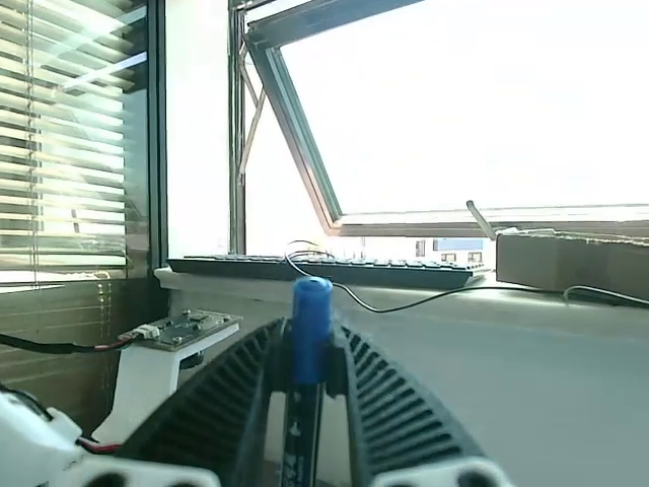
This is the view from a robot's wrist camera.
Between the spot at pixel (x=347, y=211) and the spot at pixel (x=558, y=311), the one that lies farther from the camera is the spot at pixel (x=347, y=211).
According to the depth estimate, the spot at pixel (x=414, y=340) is 518 mm from the camera.
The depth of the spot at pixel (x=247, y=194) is 1014 mm.
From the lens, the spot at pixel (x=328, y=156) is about 1031 mm away.
